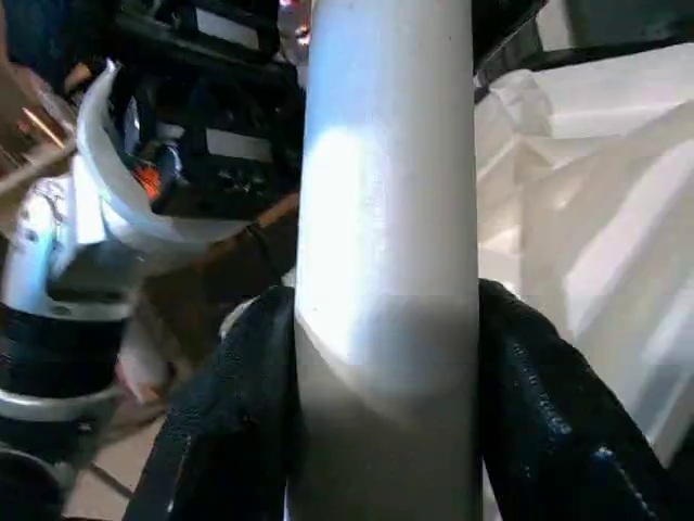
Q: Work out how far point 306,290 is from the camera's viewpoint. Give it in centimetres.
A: 8.6 centimetres
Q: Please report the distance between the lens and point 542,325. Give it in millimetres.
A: 83 millimetres
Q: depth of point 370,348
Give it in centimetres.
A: 7.8 centimetres
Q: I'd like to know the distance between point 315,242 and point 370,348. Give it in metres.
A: 0.024 metres
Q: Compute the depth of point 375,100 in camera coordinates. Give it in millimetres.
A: 85 millimetres
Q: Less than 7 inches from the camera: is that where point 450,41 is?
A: Yep
